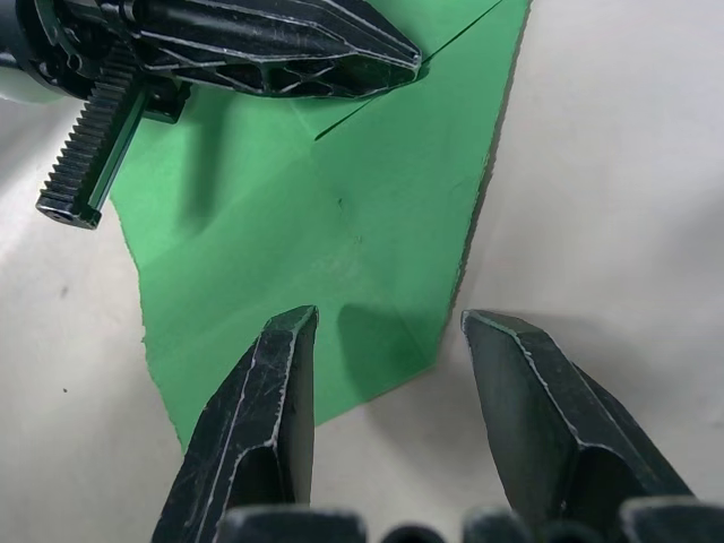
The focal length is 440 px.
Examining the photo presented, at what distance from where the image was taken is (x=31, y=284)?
184mm

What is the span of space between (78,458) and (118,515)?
2.7 cm

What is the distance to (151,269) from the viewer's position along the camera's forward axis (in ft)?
0.503

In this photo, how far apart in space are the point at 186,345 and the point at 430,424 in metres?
0.082

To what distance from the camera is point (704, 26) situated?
0.328 ft

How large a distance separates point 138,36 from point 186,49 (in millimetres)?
13

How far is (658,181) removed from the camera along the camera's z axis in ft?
0.321

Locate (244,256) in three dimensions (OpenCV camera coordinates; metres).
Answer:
(-0.037, -0.004, 0.139)

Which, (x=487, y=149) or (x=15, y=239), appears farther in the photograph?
(x=15, y=239)

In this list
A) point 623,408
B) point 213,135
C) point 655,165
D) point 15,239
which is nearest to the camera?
point 623,408

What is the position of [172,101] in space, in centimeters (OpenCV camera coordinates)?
(-6.0, -5.3, 13.8)

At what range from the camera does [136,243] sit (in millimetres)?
157

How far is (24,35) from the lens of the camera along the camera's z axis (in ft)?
0.361

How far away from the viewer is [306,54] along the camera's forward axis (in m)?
0.105

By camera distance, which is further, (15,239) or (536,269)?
(15,239)

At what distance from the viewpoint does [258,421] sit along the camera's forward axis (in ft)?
0.203

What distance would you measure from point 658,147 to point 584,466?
0.076 metres

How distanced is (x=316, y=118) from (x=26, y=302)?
0.486ft

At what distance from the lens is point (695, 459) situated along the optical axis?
0.284 feet

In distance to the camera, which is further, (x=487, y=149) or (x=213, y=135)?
(x=213, y=135)

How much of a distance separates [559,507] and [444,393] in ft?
0.147

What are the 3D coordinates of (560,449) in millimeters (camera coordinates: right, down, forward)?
(28, 26, 63)

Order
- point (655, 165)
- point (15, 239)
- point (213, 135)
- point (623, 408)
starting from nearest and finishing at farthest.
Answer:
point (623, 408), point (655, 165), point (213, 135), point (15, 239)
